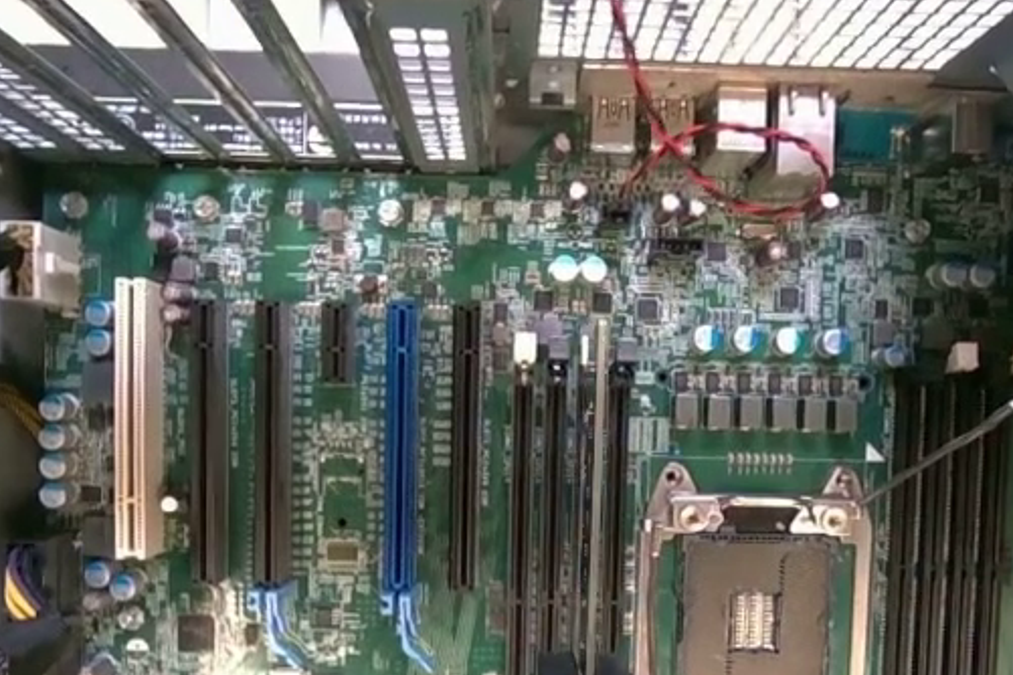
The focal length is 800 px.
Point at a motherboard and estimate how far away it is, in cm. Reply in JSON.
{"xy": [393, 437], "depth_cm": 25.2}
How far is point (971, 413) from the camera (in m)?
0.258
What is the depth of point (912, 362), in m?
0.259
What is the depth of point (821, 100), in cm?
22.6
